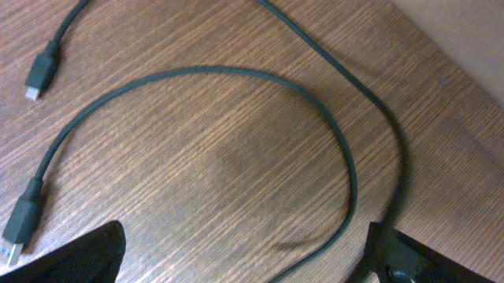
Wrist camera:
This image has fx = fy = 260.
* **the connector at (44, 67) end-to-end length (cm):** 4
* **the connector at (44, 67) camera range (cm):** 16
